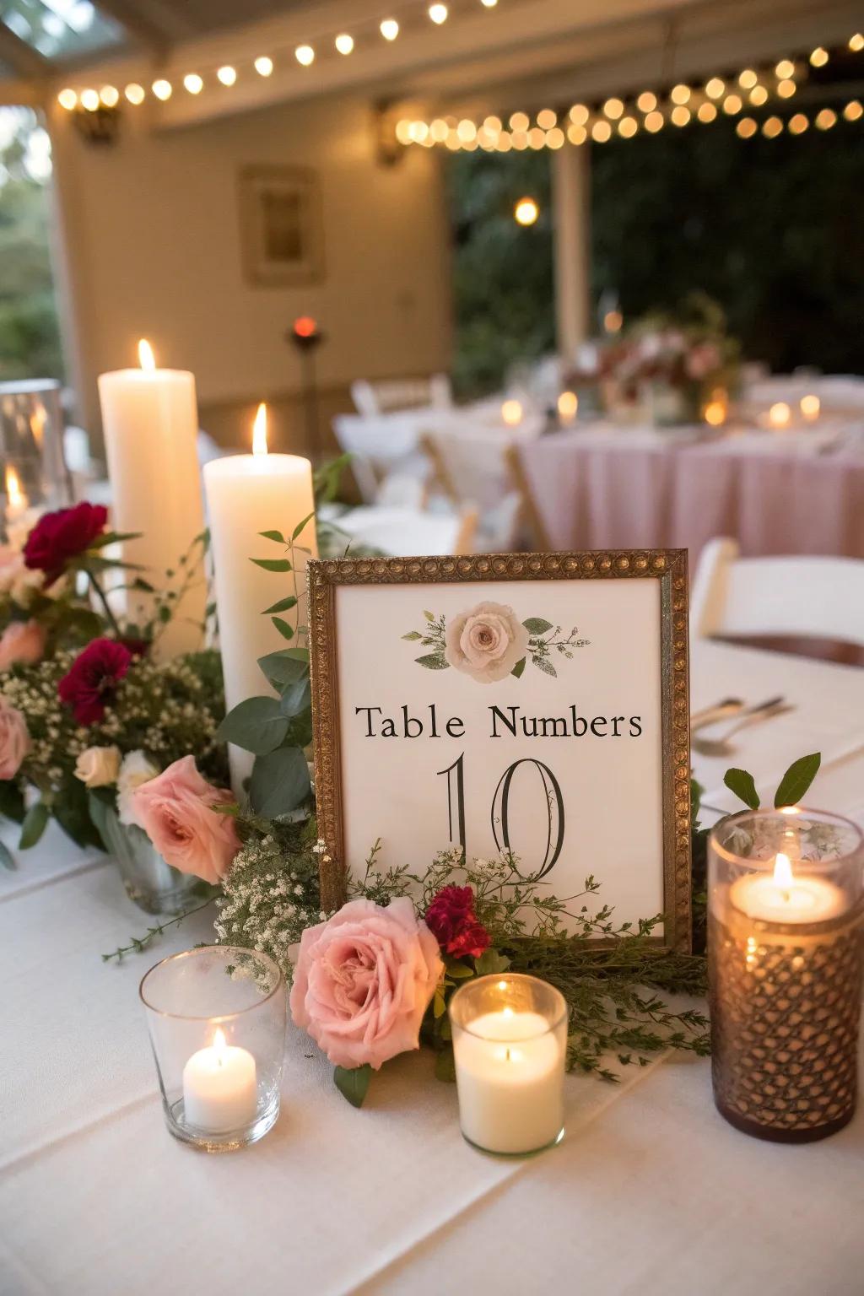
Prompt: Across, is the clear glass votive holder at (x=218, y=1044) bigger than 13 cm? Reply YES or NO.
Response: NO

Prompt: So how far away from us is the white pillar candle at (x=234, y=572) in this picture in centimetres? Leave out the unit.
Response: 107.3

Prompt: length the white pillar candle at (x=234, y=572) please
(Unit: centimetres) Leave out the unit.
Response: 23.2

